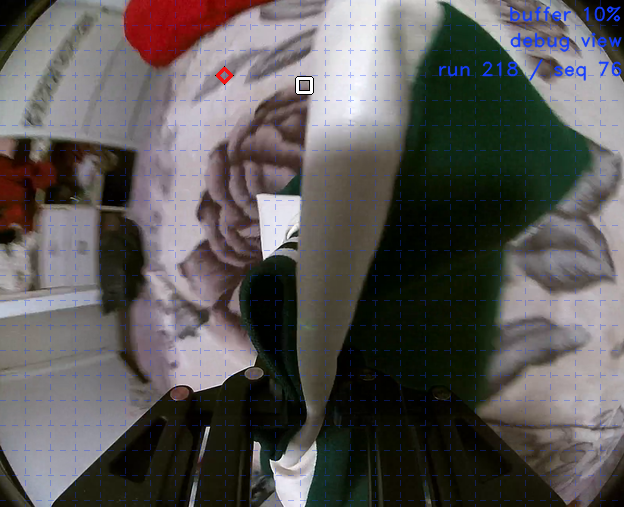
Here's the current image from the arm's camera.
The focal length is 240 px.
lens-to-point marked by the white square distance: 28.7 centimetres
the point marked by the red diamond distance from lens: 38.0 centimetres
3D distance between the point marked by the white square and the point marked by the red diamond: 22.4 centimetres
